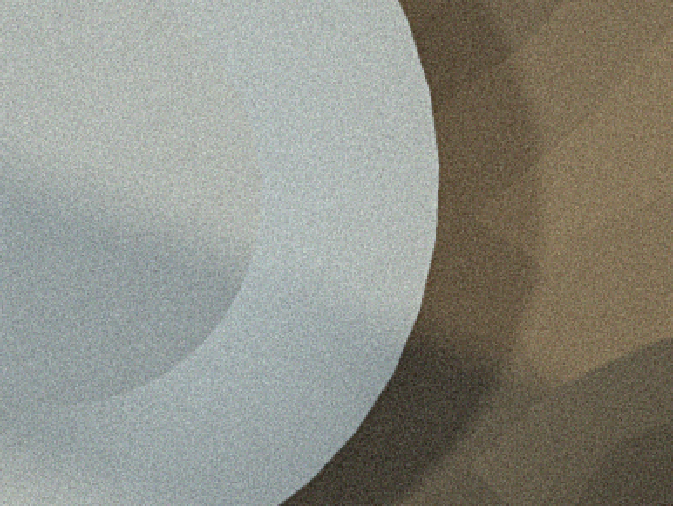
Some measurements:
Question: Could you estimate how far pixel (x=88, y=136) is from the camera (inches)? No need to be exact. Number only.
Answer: 7

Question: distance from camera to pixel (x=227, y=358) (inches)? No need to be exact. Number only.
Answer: 7

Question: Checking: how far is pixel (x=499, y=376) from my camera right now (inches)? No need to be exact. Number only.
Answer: 8

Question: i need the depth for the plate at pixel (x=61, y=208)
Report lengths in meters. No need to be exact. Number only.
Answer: 0.19

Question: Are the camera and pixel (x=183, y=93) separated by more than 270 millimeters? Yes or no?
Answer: No.

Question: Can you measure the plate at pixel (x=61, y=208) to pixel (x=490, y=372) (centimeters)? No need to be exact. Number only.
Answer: 11

